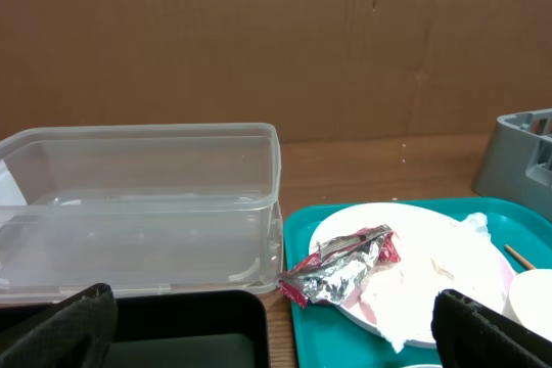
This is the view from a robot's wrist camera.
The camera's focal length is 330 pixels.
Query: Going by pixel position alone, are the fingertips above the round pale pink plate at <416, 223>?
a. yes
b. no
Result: b
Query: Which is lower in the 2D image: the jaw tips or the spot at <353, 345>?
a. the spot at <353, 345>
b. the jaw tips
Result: a
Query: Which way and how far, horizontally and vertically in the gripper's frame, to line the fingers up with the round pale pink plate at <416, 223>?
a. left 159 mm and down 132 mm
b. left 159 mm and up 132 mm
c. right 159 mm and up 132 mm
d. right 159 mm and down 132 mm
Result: d
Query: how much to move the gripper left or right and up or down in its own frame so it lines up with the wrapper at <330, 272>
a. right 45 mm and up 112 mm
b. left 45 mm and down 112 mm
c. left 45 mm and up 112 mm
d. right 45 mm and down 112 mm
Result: d
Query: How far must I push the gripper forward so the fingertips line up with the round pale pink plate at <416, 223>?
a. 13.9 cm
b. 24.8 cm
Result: b
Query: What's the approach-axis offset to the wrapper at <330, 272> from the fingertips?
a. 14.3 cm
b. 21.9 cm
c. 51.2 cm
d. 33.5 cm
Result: a
